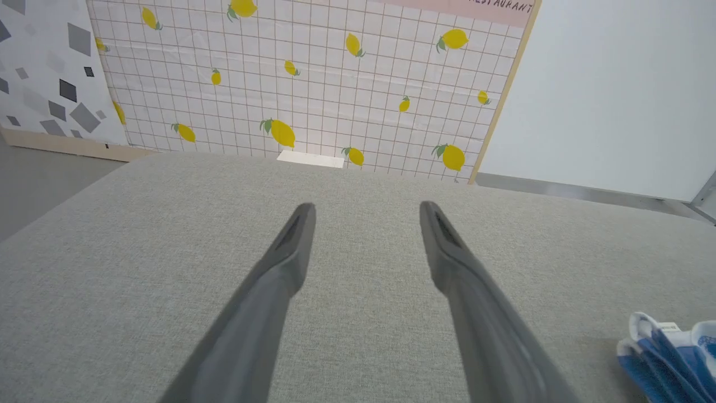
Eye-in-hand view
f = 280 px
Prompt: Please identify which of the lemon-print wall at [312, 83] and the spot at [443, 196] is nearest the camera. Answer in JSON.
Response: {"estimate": "spot at [443, 196]"}

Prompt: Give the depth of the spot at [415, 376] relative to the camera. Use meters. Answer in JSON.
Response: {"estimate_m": 0.183}

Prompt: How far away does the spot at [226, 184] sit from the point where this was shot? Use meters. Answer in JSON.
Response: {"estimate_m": 0.356}

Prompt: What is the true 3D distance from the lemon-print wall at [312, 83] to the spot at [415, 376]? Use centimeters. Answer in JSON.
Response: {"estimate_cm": 80.1}

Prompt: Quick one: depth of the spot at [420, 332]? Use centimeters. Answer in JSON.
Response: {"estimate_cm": 20.8}

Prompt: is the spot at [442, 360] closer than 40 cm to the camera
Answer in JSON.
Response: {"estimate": true}

